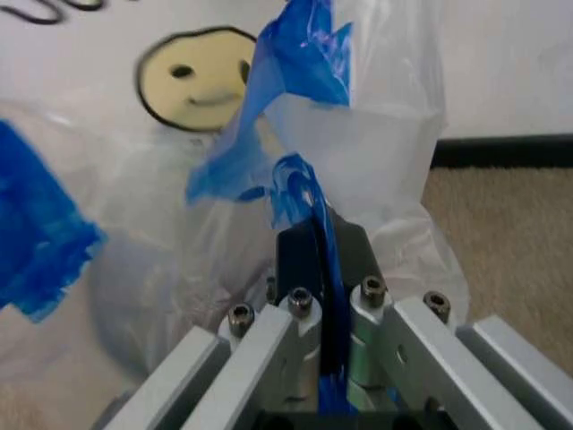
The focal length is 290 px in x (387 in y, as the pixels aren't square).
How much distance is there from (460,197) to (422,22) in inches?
9.22

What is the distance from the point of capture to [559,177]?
1.547ft

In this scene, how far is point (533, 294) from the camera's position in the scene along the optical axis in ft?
1.315

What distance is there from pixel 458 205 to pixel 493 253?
7.9 centimetres

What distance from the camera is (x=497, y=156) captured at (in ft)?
1.596

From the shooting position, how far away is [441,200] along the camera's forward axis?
1.637 ft

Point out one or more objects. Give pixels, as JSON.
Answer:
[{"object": "bag", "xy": [179, 224]}]

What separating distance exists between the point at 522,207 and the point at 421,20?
286 millimetres

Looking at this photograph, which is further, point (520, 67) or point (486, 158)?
point (486, 158)

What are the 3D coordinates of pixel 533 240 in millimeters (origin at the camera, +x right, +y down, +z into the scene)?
(381, 27, 435)

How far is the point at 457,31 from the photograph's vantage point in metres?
0.387

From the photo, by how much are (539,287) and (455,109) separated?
22.6 cm

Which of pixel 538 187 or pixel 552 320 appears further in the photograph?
pixel 538 187

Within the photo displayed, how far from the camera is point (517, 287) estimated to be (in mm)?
409

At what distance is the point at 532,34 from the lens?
14.70 inches

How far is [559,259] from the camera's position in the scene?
1.361 feet

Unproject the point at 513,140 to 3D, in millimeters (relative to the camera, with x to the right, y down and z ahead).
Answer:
(376, -94, 468)
